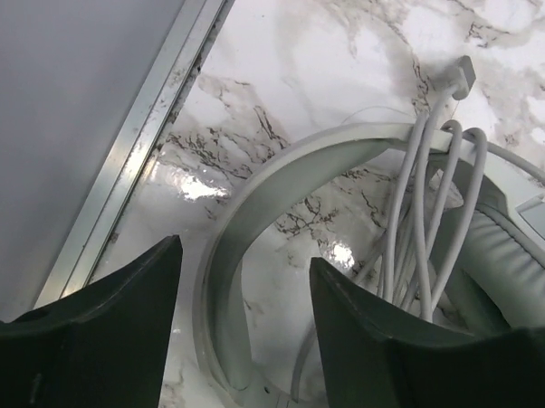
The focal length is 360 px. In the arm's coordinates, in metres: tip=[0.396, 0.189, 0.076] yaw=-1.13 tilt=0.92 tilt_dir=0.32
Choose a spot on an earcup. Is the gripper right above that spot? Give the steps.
Earcup: at (495, 287)
Going straight down, the gripper lands at: (238, 262)
Offset right in the picture ≈ 0.105 m
Offset up in the picture ≈ -0.010 m
Picture right, in the arm's axes = (cos(yaw), sin(yaw)) = (cos(-1.13), sin(-1.13)) = (0.427, -0.904)
Picture up, in the arm's axes = (-sin(yaw), cos(yaw)) = (0.904, 0.427)
Move = offset right × picture right + offset up × picture up = 0.105 × (0.427, -0.904) + (-0.010) × (0.904, 0.427) = (0.036, -0.099) m
Target = tip + move = (0.396, 0.189) + (0.036, -0.099) = (0.432, 0.090) m
Length of the move = √(0.036² + (-0.099)²) = 0.105 m
Lined up (within 0.02 m)? 0.105 ≥ 0.02, so no
